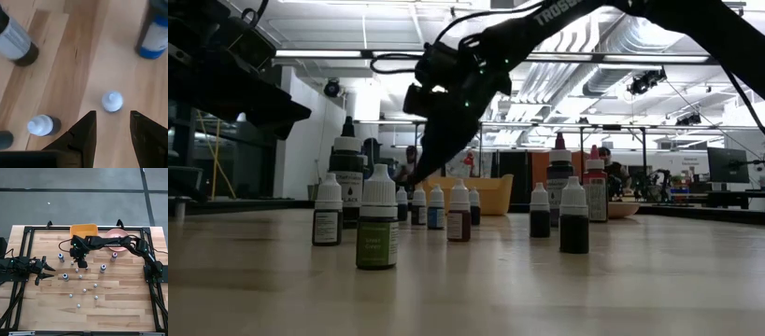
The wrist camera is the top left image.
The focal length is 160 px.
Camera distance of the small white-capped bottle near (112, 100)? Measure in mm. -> Roughly 126 mm.
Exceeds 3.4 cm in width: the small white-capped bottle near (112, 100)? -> No.
